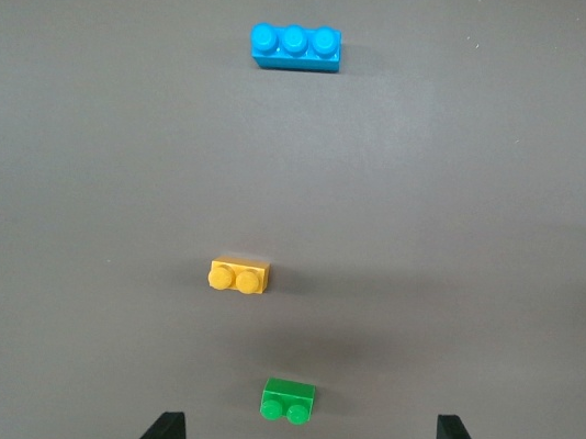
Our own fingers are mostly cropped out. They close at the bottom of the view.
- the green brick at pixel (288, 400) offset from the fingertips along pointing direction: 35.0 centimeters
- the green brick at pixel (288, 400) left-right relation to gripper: left
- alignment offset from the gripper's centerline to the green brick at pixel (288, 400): 5.5 centimeters left / 13.9 centimeters down
